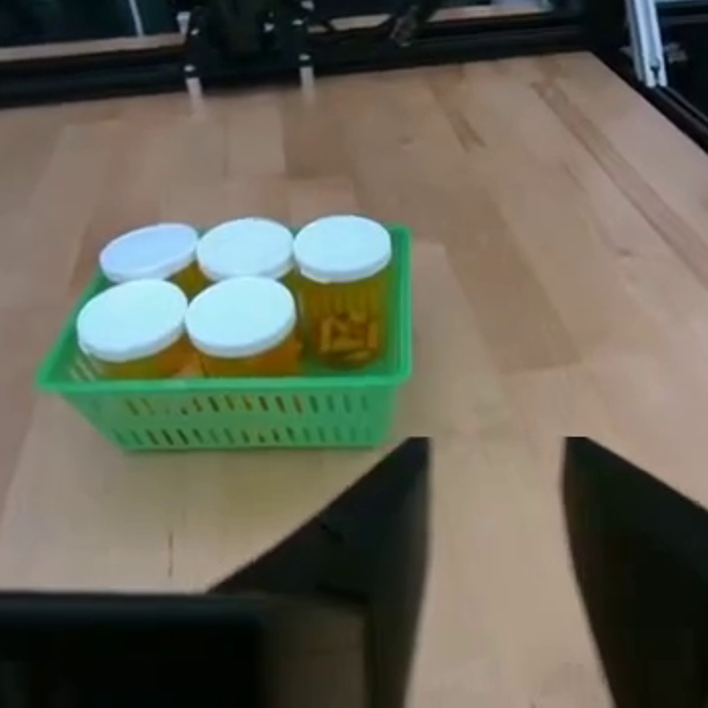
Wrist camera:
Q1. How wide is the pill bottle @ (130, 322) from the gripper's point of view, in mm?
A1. About 42 mm across.

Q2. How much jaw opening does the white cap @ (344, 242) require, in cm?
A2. It's about 4.5 cm across.

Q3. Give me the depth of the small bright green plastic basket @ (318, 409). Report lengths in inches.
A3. Around 10.7 in.

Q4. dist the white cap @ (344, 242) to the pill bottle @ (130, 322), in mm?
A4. roughly 100 mm

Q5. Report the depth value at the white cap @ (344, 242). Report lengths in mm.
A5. Somewhere near 304 mm.

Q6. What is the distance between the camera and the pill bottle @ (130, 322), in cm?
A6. Roughly 26.6 cm.

